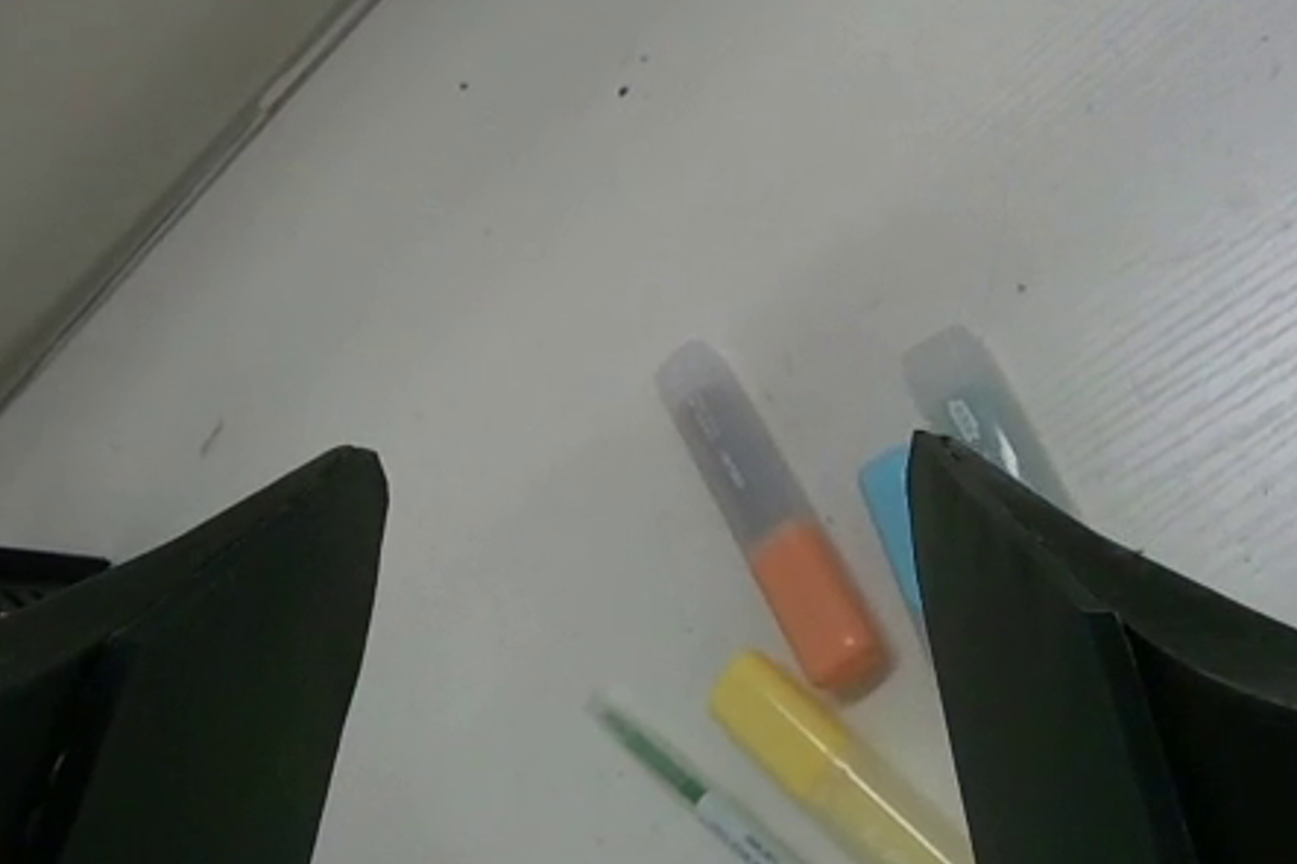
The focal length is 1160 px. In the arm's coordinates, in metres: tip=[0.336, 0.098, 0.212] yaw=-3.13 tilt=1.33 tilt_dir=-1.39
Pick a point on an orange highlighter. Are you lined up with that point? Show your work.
Orange highlighter: pixel (818, 607)
Spot straight below the gripper: (1110, 623)
Gap right in the image ≈ -0.073 m
Gap up in the image ≈ 0.010 m
Image right, in the arm's axes = (cos(yaw), sin(yaw)) = (cos(-3.13), sin(-3.13)) = (-1.000, -0.012)
Image up, in the arm's axes = (-sin(yaw), cos(yaw)) = (0.012, -1.000)
Move = gap right · image right + gap up · image up = -0.073 · (-1.000, -0.012) + 0.010 · (0.012, -1.000) = (0.073, -0.009) m
Goal = tip + move = (0.336, 0.098) + (0.073, -0.009) = (0.409, 0.089) m
Distance to move = √(0.073² + (-0.009)²) = 0.074 m
Lined up (within 0.02 m)? 0.074 ≥ 0.02, so no
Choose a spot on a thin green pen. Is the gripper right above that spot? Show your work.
Thin green pen: pixel (733, 827)
Spot straight below the gripper: (1110, 623)
Gap right in the image ≈ -0.116 m
Gap up in the image ≈ -0.046 m
Image right, in the arm's axes = (cos(yaw), sin(yaw)) = (cos(-3.13), sin(-3.13)) = (-1.000, -0.012)
Image up, in the arm's axes = (-sin(yaw), cos(yaw)) = (0.012, -1.000)
Move = gap right · image right + gap up · image up = -0.116 · (-1.000, -0.012) + (-0.046) · (0.012, -1.000) = (0.115, 0.047) m
Goal = tip + move = (0.336, 0.098) + (0.115, 0.047) = (0.451, 0.145) m
Distance to move = √(0.115² + 0.047²) = 0.124 m
Lined up (within 0.02 m)? 0.124 ≥ 0.02, so no
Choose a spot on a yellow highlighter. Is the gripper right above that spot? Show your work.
Yellow highlighter: pixel (838, 777)
Spot straight below the gripper: (1110, 623)
Gap right in the image ≈ -0.071 m
Gap up in the image ≈ -0.034 m
Image right, in the arm's axes = (cos(yaw), sin(yaw)) = (cos(-3.13), sin(-3.13)) = (-1.000, -0.012)
Image up, in the arm's axes = (-sin(yaw), cos(yaw)) = (0.012, -1.000)
Move = gap right · image right + gap up · image up = -0.071 · (-1.000, -0.012) + (-0.034) · (0.012, -1.000) = (0.071, 0.035) m
Goal = tip + move = (0.336, 0.098) + (0.071, 0.035) = (0.407, 0.133) m
Distance to move = √(0.071² + 0.035²) = 0.079 m
Lined up (within 0.02 m)? 0.079 ≥ 0.02, so no
